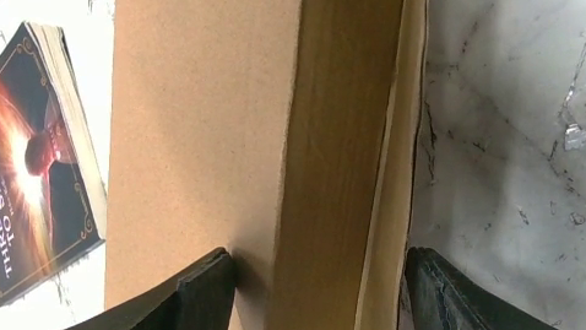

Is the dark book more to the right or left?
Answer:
left
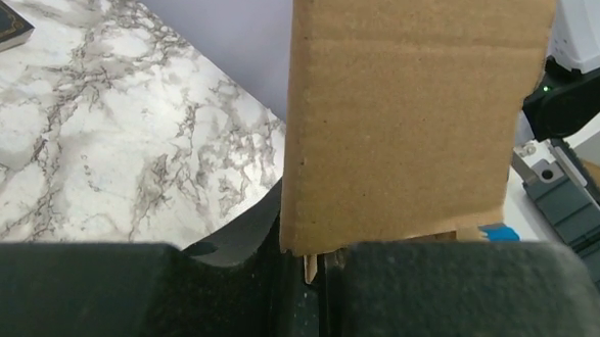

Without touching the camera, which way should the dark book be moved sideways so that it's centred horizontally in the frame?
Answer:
right
